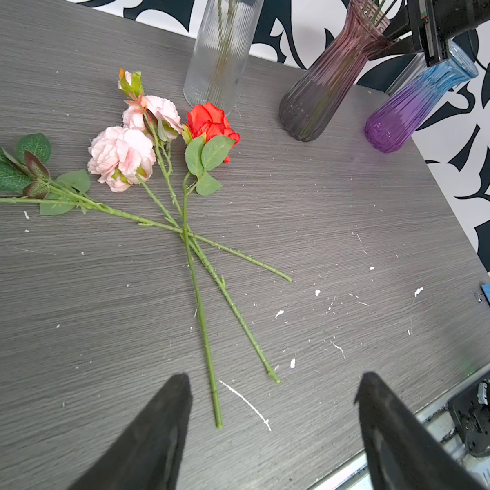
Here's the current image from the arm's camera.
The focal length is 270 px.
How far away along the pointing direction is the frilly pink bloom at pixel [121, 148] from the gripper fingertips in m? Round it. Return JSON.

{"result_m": 0.27}

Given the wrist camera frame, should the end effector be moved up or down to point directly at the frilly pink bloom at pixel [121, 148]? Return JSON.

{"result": "up"}

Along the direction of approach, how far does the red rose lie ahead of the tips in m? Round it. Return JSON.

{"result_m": 0.35}

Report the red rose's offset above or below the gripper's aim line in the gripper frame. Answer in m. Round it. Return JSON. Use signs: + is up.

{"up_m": 0.05}

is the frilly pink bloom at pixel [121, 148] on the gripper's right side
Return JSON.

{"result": false}

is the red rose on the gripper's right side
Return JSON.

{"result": false}

